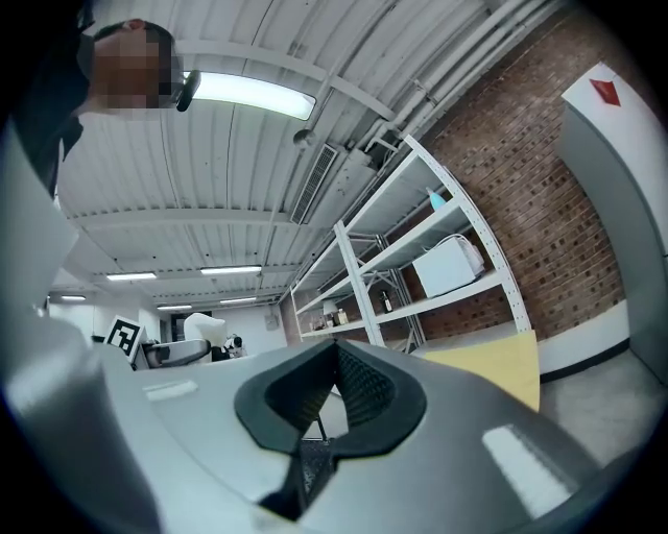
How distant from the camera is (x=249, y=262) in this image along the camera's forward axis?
132.05 inches

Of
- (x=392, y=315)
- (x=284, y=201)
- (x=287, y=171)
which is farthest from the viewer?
(x=284, y=201)

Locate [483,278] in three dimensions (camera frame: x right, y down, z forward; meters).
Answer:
(0.658, 0.076, 0.565)

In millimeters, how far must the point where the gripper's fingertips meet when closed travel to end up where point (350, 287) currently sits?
1640

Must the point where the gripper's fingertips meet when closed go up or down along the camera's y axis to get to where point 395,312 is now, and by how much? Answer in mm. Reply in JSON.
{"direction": "down", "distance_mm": 284}

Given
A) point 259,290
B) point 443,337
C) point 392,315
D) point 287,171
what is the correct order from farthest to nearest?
point 259,290 → point 287,171 → point 443,337 → point 392,315

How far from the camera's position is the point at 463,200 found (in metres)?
0.610

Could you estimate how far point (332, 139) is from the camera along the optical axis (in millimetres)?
1480

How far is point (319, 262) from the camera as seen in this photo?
1874 millimetres

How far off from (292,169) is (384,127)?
44.31 inches

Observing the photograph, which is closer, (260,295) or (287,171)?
(287,171)

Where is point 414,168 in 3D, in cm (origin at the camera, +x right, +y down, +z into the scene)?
(51.2, -63.7, 91.2)

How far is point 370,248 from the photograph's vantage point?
1973mm

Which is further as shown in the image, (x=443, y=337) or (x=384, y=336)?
(x=384, y=336)

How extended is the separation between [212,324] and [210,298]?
18.091 ft

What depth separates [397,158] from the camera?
1.483 meters

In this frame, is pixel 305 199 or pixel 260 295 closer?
pixel 305 199

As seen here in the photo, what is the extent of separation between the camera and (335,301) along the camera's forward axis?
91.92 inches

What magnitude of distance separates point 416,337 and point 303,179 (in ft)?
7.449

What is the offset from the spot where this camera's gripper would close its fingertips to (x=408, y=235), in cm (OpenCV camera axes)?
(42.2, -21.6, 78.2)

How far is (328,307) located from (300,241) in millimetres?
1724

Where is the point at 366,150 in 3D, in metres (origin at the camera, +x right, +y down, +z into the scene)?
(0.281, -1.133, 1.386)

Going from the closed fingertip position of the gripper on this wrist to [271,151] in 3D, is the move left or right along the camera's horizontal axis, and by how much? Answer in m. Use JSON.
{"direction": "left", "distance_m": 0.711}

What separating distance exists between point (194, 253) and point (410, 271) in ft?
11.881

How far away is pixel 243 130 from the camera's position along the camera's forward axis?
1090 millimetres

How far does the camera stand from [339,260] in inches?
79.86

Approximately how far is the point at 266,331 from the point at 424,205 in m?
6.355
